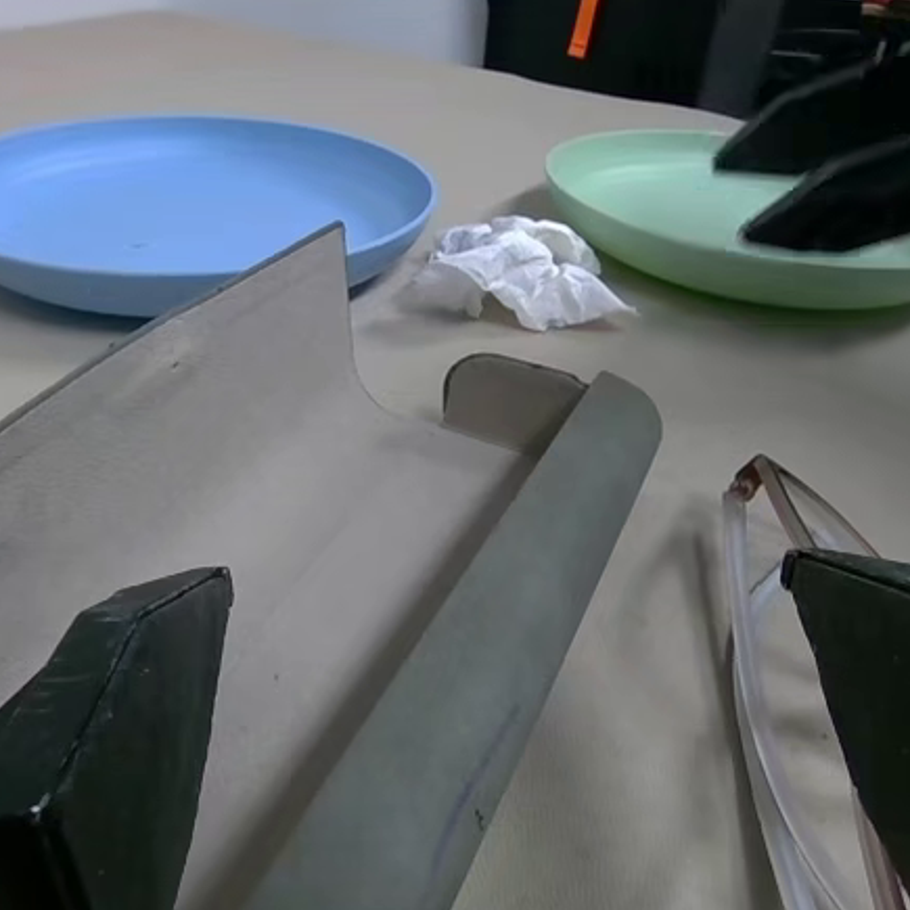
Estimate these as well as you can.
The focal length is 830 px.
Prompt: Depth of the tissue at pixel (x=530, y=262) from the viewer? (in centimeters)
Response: Roughly 28.0 centimeters

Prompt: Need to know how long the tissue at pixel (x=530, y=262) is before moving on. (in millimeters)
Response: Roughly 66 millimeters

